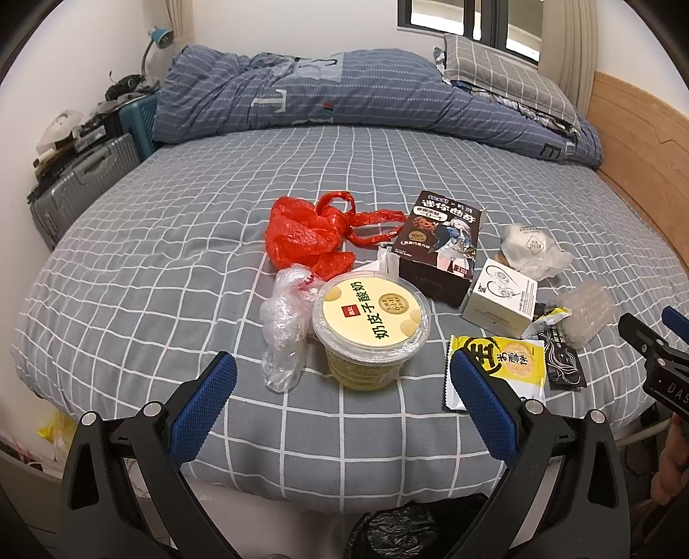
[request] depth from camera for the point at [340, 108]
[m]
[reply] Approximately 0.740 meters.
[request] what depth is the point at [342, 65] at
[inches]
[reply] Depth: 27.0 inches.
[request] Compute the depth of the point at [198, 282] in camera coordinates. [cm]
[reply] It's 28.4 centimeters away.
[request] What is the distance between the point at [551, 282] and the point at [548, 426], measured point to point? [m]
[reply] Roughly 0.345 meters in a straight line.
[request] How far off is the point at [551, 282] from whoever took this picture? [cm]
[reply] That's 29.7 centimeters.
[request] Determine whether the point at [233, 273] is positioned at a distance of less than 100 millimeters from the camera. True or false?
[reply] false
